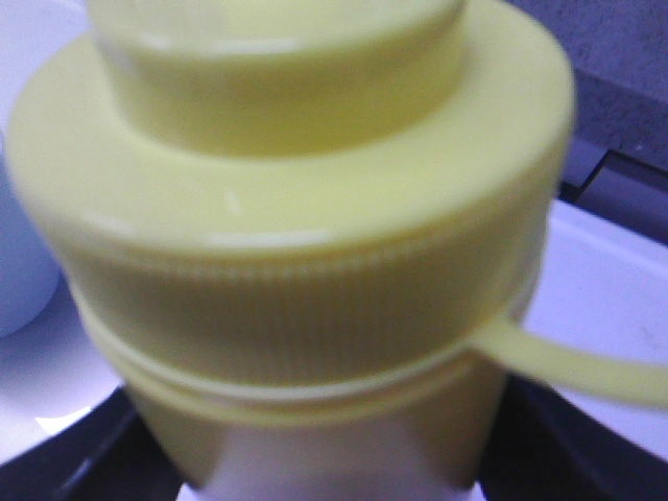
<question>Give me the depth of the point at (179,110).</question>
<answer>6.0 cm</answer>
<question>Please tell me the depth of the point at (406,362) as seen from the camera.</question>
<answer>6.8 cm</answer>
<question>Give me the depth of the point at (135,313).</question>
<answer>6.1 cm</answer>
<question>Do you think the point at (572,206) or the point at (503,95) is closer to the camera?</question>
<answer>the point at (503,95)</answer>
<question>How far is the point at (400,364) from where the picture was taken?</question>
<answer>6.8 cm</answer>
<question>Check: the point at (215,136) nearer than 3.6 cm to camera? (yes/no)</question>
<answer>no</answer>
